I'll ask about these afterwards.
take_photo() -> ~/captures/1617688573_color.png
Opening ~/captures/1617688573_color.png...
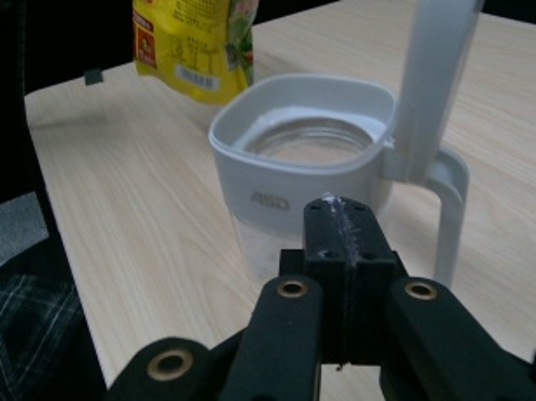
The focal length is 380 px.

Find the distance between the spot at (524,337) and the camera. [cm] 17.9 cm
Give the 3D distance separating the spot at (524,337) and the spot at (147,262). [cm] 21.9 cm
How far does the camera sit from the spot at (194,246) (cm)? 25.6 cm
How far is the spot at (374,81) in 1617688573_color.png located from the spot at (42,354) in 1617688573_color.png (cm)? 39.8 cm
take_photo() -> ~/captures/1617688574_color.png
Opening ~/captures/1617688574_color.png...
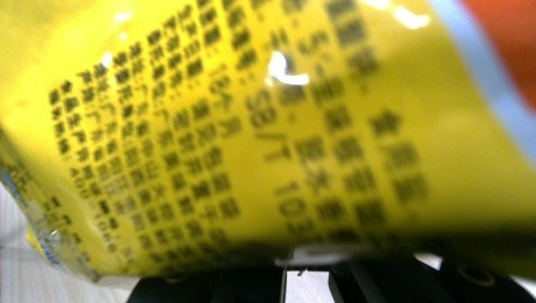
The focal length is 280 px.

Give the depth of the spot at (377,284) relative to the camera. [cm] 5.9 cm
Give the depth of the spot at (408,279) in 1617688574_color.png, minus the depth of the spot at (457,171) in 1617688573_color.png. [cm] -9.0 cm
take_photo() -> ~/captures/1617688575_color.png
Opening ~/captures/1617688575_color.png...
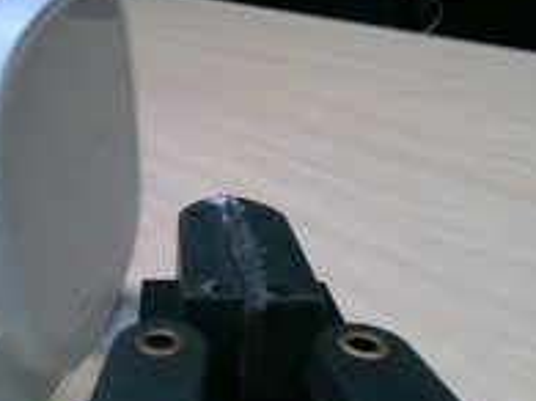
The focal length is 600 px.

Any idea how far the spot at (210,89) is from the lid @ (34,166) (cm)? 38.4 cm
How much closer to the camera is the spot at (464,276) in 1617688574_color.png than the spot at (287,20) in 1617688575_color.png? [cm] 54.2 cm
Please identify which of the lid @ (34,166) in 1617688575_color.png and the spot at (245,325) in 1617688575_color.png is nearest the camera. The spot at (245,325) in 1617688575_color.png
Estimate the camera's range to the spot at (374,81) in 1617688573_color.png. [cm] 40.5 cm
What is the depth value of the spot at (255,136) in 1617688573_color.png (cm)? 19.2 cm
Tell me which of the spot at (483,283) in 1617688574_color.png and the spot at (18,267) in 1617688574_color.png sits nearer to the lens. The spot at (483,283) in 1617688574_color.png
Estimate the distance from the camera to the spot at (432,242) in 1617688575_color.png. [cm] 32.4 cm
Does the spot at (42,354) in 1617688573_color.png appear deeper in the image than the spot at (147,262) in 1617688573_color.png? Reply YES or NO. YES
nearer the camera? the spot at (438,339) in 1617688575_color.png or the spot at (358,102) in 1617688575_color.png The spot at (438,339) in 1617688575_color.png
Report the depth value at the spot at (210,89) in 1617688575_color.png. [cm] 48.3 cm
